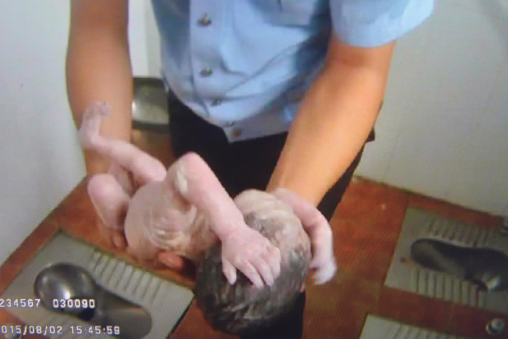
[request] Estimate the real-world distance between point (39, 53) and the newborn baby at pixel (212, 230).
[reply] 0.97m.
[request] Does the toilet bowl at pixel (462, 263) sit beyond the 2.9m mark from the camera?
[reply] No.
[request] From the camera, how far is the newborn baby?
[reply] 0.95m.
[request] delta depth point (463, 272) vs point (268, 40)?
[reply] 1.03m.
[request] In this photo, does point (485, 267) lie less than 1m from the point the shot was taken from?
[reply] No.
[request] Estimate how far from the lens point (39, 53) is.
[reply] 1.73m.
